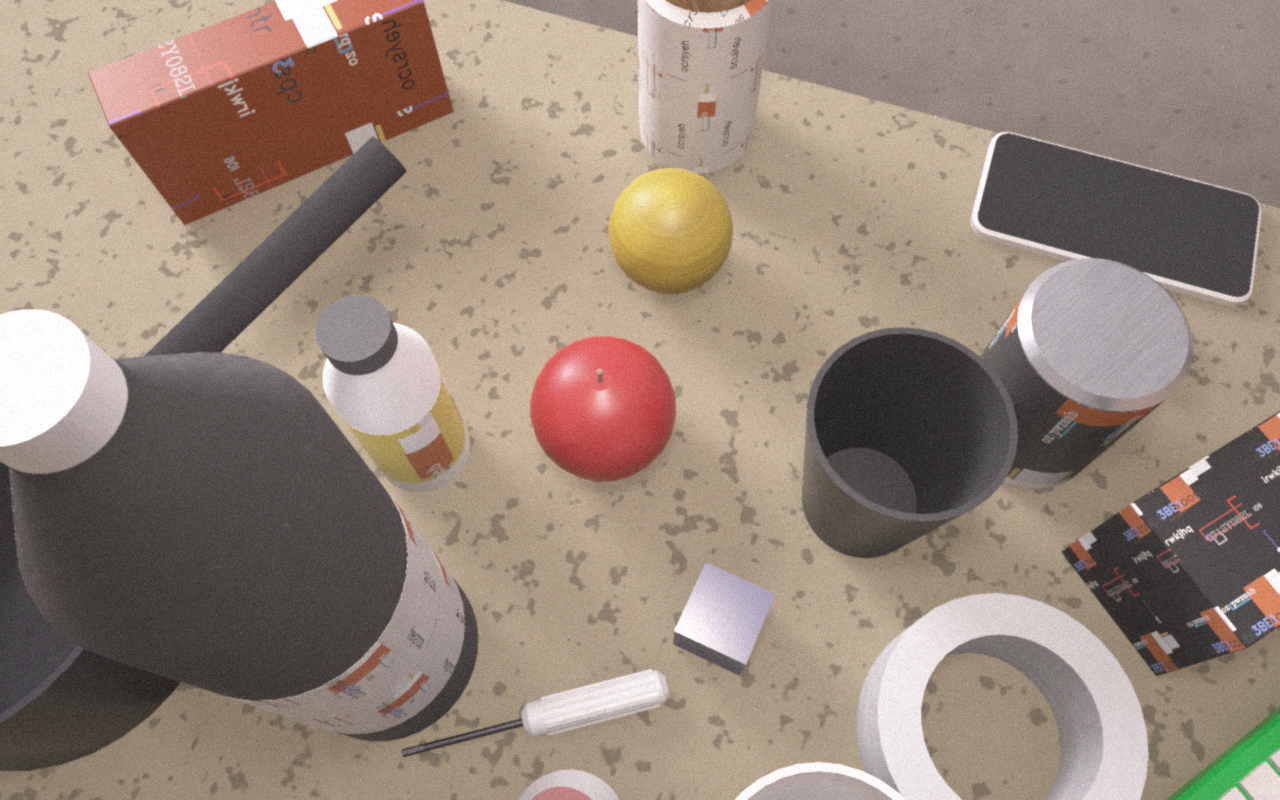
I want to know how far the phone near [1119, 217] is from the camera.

The phone near [1119, 217] has a depth from the camera of 568mm.

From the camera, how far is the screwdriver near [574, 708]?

The distance between the lens and the screwdriver near [574, 708] is 456mm.

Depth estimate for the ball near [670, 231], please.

The ball near [670, 231] sits 505mm from the camera.

